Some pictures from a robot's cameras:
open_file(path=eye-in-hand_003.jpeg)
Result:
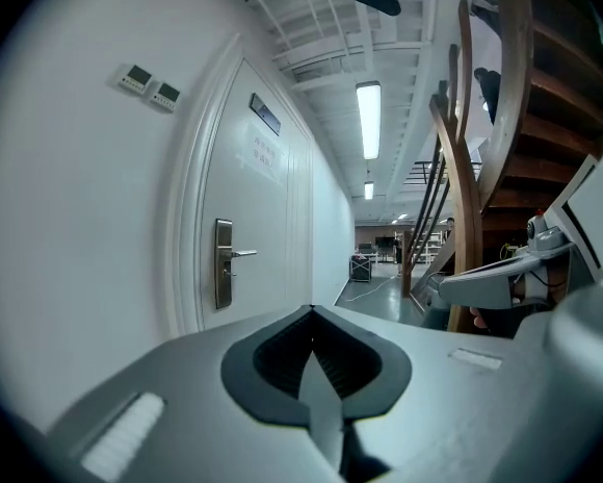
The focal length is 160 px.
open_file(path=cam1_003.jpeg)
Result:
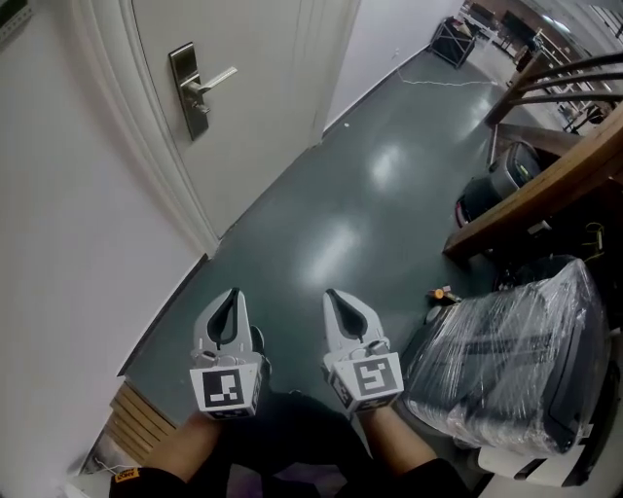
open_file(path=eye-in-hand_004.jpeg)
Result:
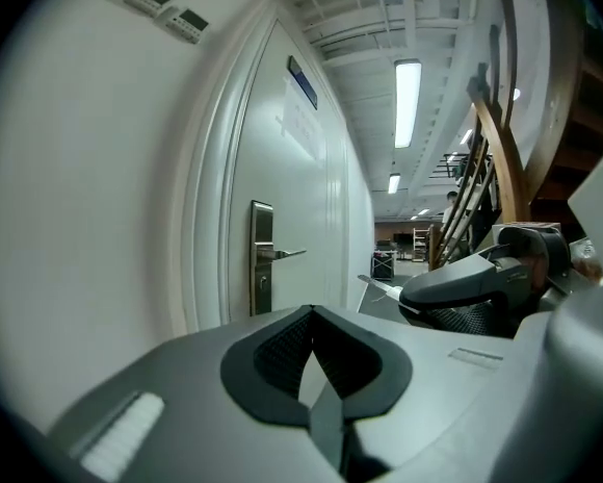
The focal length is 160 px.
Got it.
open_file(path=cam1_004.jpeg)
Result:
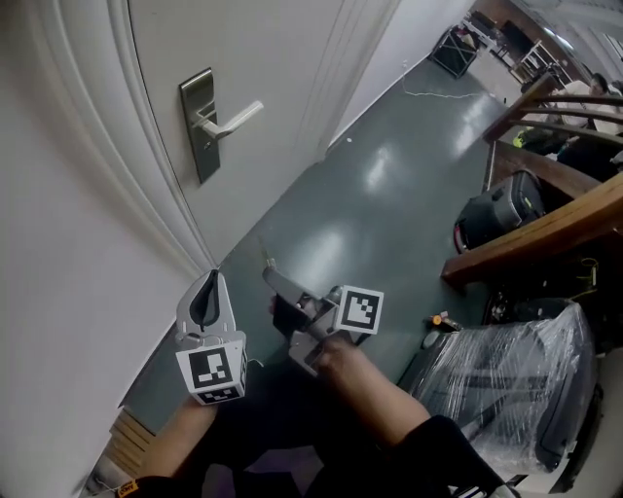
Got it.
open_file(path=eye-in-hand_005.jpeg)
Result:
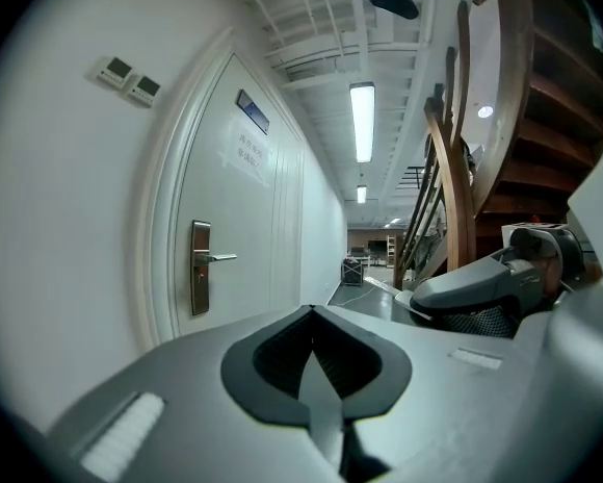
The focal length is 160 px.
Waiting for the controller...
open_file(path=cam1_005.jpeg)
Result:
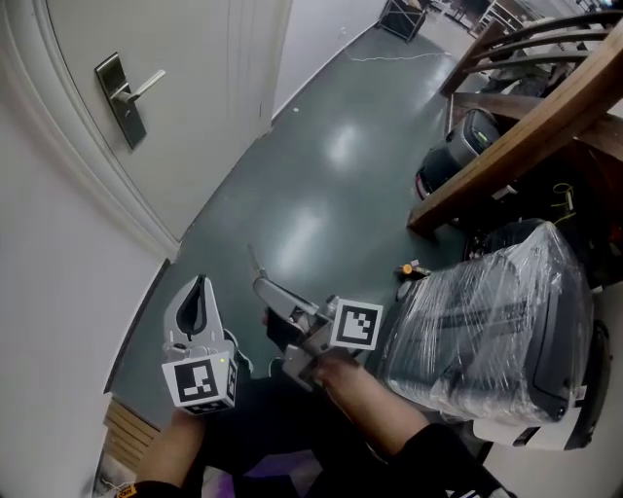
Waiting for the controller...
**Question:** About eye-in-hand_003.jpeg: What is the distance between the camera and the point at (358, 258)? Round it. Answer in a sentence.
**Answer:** Its depth is about 12 ft.

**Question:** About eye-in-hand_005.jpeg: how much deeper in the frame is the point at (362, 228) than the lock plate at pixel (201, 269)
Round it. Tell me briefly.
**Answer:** About 11 ft further away.

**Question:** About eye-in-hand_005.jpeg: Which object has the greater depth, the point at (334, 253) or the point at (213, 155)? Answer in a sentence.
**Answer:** The point at (334, 253) is farther.

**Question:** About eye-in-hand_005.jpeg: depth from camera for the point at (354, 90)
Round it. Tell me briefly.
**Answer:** 3 ft from the camera.

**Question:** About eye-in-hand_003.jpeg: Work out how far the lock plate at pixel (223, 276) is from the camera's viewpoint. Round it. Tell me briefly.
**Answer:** About 2 ft.

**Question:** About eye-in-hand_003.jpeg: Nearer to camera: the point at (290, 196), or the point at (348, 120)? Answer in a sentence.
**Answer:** That's the point at (290, 196).

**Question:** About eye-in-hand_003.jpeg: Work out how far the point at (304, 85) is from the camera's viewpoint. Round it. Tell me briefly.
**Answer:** Roughly 3 ft from the viewpoint.

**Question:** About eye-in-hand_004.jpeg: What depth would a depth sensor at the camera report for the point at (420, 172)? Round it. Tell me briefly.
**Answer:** Roughly 8 ft from the viewpoint.

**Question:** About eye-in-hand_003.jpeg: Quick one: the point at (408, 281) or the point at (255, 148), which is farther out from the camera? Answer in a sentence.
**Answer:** That would be the point at (408, 281).

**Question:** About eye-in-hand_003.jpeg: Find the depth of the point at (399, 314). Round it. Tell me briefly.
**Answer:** Roughly 6 ft.

